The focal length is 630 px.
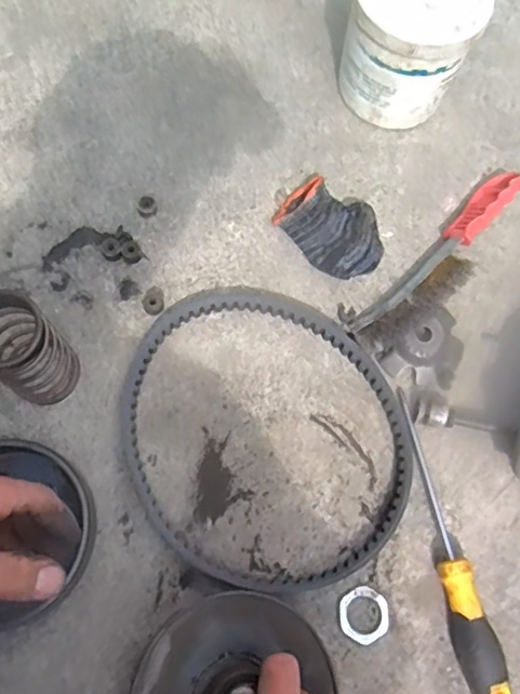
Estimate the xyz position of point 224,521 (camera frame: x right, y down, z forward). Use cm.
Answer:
(-2.9, 14.1, 51.7)

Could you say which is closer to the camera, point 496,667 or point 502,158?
point 496,667

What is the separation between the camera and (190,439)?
536mm

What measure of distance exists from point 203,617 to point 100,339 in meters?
0.245

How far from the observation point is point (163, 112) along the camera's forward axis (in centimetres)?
62.9

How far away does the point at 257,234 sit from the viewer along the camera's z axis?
59.4 cm

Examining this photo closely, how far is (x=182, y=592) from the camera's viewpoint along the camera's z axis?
500 millimetres

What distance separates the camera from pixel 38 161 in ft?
1.970

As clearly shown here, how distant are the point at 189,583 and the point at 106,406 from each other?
0.158 metres

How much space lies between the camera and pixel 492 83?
0.654m

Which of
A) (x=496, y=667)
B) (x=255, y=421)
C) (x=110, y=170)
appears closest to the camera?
(x=496, y=667)

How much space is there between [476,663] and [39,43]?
2.254ft

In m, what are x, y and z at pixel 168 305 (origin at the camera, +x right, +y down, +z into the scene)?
(-0.083, -0.038, 0.570)

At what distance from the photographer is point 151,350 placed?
548 millimetres

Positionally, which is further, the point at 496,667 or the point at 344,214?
the point at 344,214

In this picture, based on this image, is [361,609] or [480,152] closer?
[361,609]

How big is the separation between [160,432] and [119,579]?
11.7 centimetres

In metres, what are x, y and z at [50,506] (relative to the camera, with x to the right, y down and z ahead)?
(-0.131, 0.099, 0.399)

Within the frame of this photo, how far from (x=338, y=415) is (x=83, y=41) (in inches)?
18.31

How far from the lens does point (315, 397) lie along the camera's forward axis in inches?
21.72

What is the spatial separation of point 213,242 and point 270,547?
0.903ft

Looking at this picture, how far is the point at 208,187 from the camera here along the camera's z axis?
0.605 meters

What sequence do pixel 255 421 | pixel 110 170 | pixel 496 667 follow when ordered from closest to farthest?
pixel 496 667
pixel 255 421
pixel 110 170
